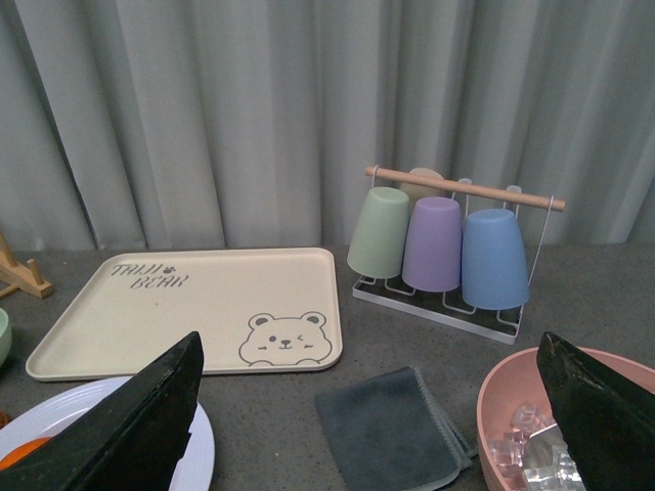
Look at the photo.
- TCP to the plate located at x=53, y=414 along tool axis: 19 cm
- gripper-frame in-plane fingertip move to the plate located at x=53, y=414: left 29 cm, down 28 cm
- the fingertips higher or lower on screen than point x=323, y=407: higher
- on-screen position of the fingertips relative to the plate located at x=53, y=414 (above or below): above
